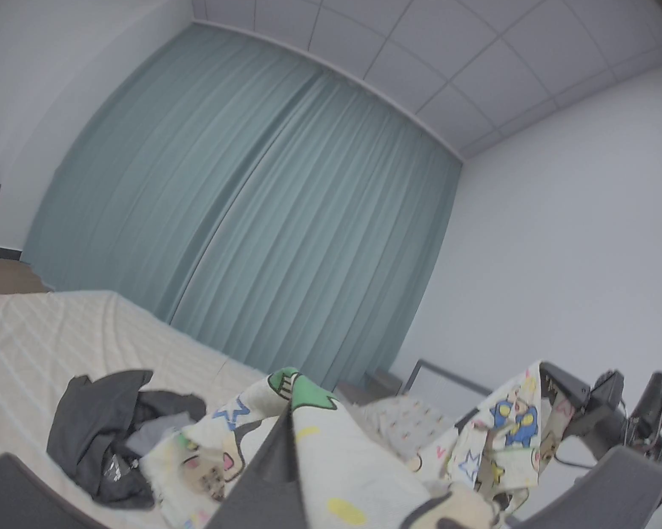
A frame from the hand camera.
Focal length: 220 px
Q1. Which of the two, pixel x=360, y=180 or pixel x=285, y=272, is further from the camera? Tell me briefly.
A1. That would be pixel x=360, y=180.

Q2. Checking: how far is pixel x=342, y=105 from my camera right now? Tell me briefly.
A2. That's 175 cm.

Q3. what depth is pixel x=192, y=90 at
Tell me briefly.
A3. Pixel x=192, y=90 sits about 136 cm away.

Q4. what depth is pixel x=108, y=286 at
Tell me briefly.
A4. Close to 110 cm.

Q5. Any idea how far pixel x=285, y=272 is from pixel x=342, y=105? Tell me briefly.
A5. I'd say 157 cm.

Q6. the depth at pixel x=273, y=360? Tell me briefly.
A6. About 142 cm from the camera.

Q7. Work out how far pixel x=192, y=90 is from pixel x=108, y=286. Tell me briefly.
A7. Best guess: 170 cm.

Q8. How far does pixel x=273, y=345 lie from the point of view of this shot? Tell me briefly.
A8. That's 143 cm.

